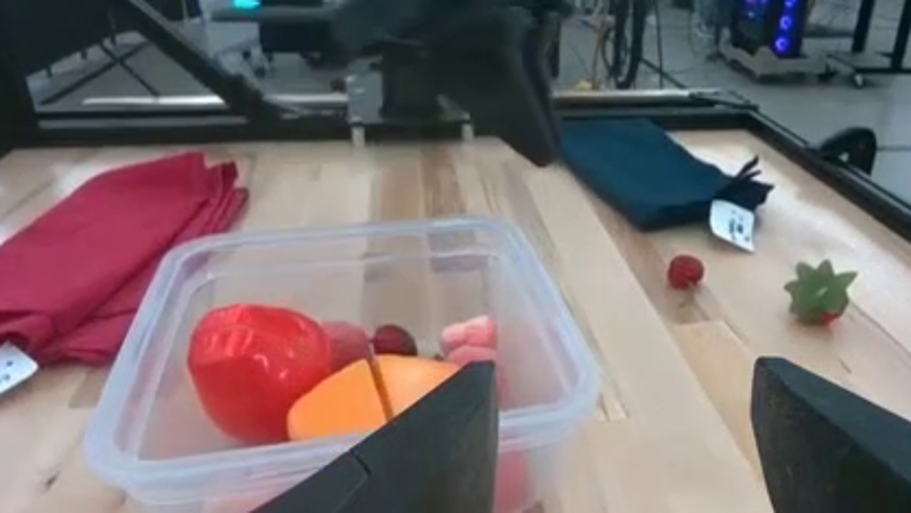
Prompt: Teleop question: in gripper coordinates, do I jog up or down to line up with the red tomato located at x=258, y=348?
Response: down

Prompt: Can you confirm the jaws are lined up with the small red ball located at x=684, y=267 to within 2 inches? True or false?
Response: false

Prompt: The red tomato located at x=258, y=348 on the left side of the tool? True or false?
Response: true

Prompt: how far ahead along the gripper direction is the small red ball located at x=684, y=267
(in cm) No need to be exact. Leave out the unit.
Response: 33

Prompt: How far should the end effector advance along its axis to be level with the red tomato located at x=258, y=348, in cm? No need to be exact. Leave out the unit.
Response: 17

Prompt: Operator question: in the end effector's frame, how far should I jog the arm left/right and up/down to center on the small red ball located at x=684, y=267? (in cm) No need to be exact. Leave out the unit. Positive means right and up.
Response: 7, -11

